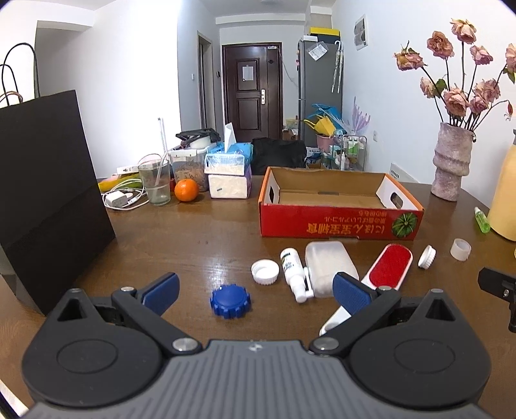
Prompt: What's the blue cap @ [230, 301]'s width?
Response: I'd estimate 2.1 inches.

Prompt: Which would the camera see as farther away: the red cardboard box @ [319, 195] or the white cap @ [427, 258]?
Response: The red cardboard box is the more distant one.

